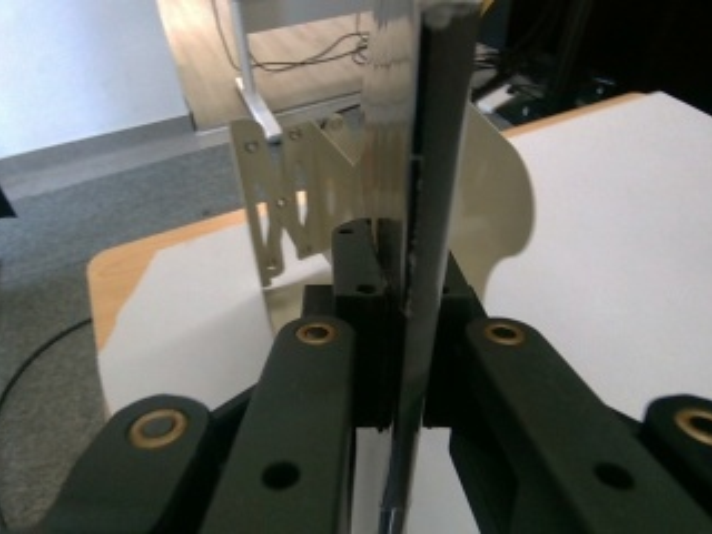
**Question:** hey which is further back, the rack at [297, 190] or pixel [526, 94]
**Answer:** Pixel [526, 94], I'd say.

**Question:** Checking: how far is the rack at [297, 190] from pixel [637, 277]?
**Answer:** About 32.3 cm apart.

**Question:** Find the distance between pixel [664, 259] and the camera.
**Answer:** Its depth is about 46.4 cm.

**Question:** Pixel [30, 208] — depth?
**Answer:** About 156.9 cm from the camera.

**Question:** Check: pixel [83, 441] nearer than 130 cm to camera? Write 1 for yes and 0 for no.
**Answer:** 1

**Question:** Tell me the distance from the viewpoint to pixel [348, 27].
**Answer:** Roughly 257.3 cm from the viewpoint.

